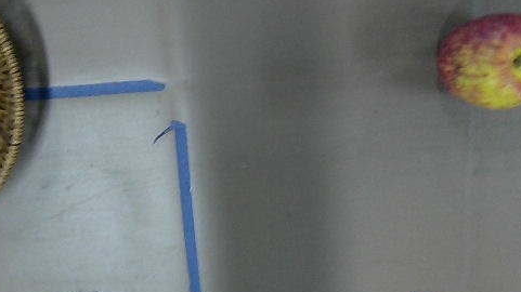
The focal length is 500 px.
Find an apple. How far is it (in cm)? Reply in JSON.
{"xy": [491, 63], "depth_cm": 33.4}
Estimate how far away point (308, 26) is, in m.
0.391
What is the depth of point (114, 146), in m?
0.415
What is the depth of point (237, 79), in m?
0.401
